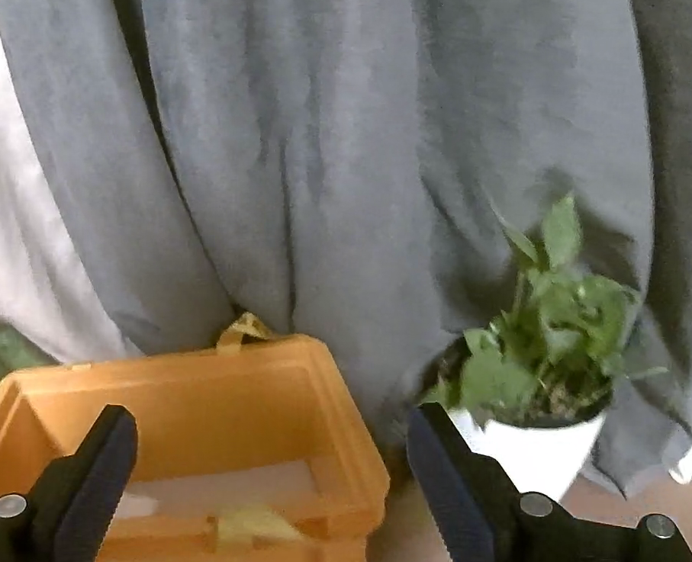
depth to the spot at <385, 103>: 30.0 centimetres
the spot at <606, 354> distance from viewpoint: 26.4 centimetres
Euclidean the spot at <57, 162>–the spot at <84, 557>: 35.2 centimetres
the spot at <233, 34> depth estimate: 30.4 centimetres
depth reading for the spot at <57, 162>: 32.4 centimetres
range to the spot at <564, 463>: 29.7 centimetres
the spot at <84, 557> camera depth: 6.7 centimetres
